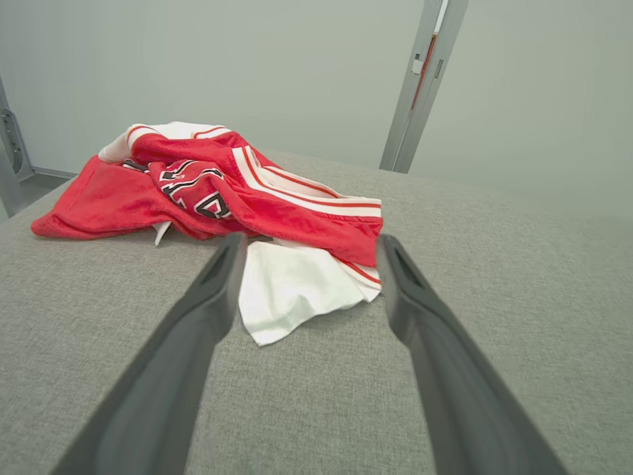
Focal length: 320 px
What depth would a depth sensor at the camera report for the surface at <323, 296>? 21.6cm.
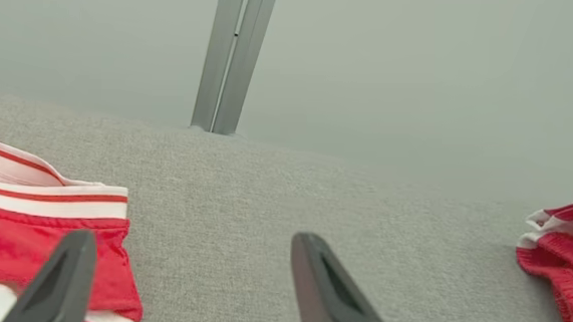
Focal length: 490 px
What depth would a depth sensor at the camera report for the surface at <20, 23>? 65.1cm.
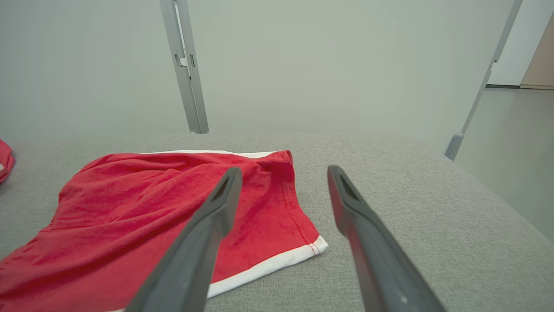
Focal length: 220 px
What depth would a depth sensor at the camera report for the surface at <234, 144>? 42.7cm.
